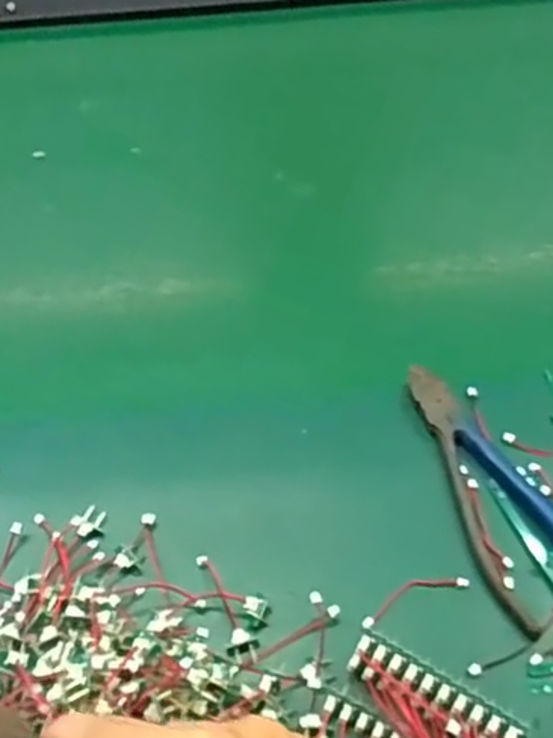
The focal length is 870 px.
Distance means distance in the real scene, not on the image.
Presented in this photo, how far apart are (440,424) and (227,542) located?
12.5 centimetres

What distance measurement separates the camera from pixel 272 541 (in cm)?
42.6

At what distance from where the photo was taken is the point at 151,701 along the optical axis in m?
0.351

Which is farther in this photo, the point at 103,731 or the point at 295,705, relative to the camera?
the point at 295,705

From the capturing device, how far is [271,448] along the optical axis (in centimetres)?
45.8

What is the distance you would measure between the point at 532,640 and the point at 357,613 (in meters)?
0.079

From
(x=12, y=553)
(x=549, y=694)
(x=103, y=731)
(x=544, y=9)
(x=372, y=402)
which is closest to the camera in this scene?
(x=103, y=731)

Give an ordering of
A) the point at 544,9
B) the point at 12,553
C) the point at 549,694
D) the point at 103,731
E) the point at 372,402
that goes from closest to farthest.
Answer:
the point at 103,731 < the point at 549,694 < the point at 12,553 < the point at 372,402 < the point at 544,9

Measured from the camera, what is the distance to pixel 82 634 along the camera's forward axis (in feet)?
1.204

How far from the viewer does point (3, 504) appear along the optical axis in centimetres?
43.6

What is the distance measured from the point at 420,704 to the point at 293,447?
148 millimetres

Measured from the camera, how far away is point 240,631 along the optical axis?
0.389 m

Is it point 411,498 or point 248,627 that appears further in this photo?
point 411,498

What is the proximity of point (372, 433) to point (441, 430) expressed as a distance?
35mm

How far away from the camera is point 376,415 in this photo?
46.5cm

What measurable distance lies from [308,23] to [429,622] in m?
0.486

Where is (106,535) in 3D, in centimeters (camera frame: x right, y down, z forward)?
(-8.4, 8.3, 42.6)

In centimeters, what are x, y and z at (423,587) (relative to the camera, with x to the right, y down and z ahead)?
(6.9, 10.2, 40.6)

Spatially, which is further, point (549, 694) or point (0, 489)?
point (0, 489)

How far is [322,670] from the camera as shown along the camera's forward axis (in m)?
0.384

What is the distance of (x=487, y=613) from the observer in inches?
15.77

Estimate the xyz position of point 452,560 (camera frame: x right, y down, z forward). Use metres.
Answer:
(0.083, 0.091, 0.415)

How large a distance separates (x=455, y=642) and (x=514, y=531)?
2.51 inches
